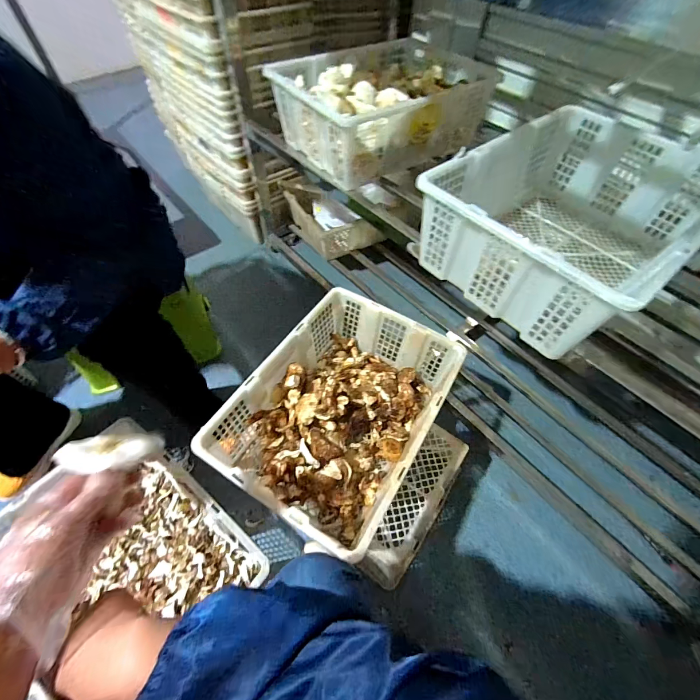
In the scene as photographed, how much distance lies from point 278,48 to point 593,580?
5.473 ft

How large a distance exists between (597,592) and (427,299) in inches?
36.16

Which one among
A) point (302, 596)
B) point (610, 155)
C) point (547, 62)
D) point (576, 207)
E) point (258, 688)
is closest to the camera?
point (258, 688)

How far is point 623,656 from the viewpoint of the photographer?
2.306ft

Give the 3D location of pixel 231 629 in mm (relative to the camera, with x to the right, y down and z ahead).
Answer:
(-94, 222, 268)

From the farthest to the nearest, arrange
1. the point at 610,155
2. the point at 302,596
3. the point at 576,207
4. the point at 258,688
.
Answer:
the point at 576,207 → the point at 610,155 → the point at 302,596 → the point at 258,688

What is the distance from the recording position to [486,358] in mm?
1119

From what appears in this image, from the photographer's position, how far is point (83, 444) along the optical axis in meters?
0.362

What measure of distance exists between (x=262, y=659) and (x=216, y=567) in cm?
56.2

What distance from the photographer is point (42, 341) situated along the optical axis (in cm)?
46.6

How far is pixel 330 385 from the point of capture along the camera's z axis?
2.341 feet

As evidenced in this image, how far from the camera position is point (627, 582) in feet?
2.473

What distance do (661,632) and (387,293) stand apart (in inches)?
43.13

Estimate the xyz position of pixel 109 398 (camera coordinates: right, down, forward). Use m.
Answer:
(-0.697, 0.140, 0.981)

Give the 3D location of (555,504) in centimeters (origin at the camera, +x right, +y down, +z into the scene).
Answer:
(52.1, 39.3, 85.9)

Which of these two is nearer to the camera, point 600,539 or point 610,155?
point 610,155

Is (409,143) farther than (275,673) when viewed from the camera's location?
Yes

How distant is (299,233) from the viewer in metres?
1.368

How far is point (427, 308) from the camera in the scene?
122.5 cm

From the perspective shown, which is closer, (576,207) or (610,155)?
(610,155)

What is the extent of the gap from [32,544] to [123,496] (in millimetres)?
82

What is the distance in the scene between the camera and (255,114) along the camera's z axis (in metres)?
1.028

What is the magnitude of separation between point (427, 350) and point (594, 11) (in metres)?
0.952
